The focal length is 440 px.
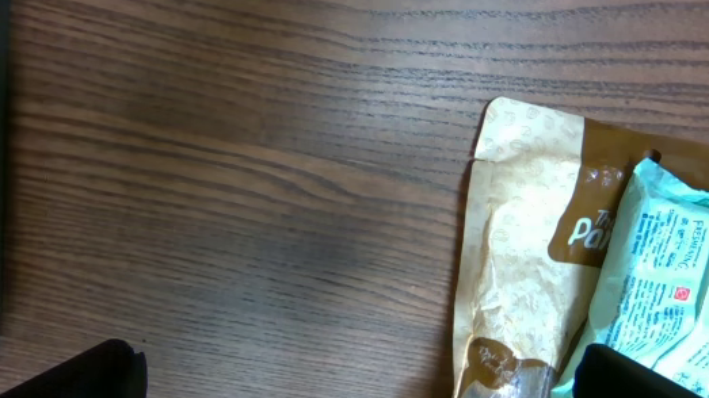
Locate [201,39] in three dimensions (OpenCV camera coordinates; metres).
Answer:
(-0.061, -0.063, 0.176)

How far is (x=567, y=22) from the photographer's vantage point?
0.183 metres

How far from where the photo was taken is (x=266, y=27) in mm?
176

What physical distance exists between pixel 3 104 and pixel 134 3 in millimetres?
69

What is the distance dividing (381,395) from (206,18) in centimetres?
19.5

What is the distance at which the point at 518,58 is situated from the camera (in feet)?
0.608

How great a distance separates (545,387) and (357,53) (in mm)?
169

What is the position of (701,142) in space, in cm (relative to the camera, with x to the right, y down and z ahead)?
(15.7, -2.5, 20.0)

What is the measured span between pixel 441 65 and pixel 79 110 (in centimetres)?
15.1

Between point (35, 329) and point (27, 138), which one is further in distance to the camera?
point (35, 329)

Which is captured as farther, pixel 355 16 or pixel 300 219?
pixel 300 219

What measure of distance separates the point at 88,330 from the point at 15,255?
0.047 metres

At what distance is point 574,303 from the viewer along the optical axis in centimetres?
19.8

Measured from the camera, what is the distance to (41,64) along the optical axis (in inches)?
6.86

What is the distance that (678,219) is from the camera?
0.572ft

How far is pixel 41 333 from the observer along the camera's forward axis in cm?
20.5

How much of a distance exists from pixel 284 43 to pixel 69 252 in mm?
134

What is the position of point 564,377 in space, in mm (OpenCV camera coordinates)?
(94, 79, 194)

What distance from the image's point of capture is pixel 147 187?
190 mm

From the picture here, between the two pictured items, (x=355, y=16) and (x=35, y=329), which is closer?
(x=355, y=16)

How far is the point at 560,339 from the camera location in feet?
0.648
